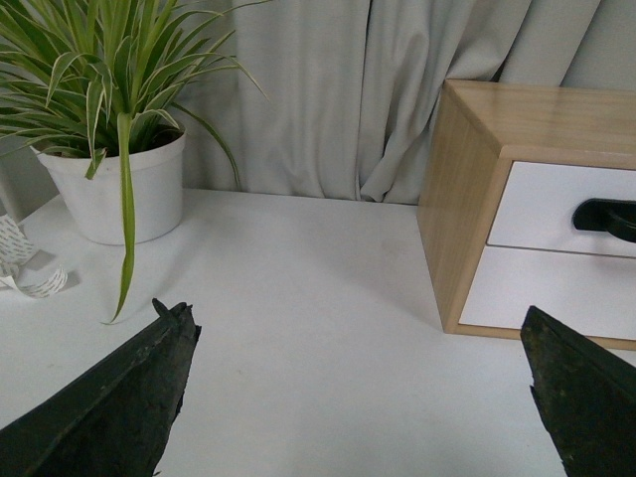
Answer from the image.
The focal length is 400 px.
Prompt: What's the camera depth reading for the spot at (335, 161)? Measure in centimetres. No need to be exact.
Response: 62 centimetres

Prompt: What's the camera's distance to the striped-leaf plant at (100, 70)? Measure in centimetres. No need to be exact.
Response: 33 centimetres

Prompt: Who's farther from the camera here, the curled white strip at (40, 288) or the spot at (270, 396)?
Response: the curled white strip at (40, 288)

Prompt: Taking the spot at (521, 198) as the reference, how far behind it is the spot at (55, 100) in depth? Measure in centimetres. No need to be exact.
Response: 8 centimetres

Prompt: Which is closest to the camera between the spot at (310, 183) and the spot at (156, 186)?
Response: the spot at (156, 186)

